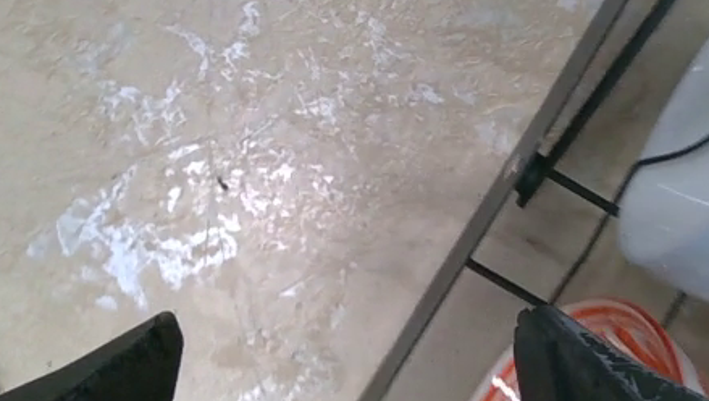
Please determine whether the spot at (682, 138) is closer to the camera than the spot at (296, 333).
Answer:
Yes
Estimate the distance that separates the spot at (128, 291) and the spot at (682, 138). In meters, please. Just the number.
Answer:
0.195
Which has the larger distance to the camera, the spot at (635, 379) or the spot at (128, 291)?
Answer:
spot at (128, 291)
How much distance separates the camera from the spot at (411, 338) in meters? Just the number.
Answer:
0.245
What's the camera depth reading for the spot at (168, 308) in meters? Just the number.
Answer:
0.257
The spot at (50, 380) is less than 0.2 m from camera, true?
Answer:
Yes
